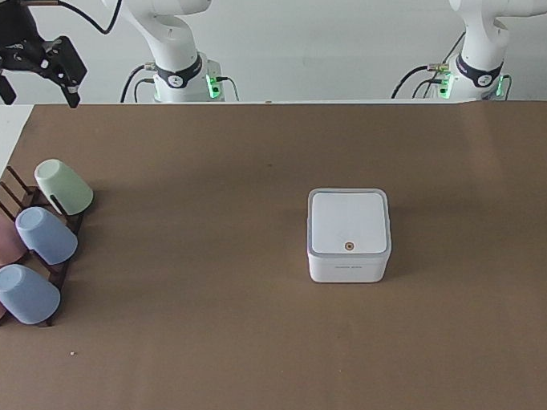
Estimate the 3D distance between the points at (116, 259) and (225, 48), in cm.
111.7
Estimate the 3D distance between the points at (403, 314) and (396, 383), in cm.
12.9
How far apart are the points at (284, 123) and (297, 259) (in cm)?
37.8
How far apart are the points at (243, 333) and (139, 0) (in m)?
0.767
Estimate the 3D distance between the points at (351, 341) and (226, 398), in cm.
23.4
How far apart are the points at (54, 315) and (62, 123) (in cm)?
50.9
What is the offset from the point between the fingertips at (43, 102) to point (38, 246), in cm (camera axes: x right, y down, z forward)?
-12.8, 22.4, 19.9
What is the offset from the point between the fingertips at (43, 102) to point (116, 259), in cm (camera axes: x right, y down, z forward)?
-2.0, 25.8, 27.8
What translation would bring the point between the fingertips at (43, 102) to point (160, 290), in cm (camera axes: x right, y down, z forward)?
8.0, 31.3, 24.2
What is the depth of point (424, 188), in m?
1.095
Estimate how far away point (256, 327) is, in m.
0.900
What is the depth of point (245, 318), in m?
0.912
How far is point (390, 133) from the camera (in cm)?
118.9
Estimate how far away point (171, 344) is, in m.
0.879
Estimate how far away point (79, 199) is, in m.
1.003
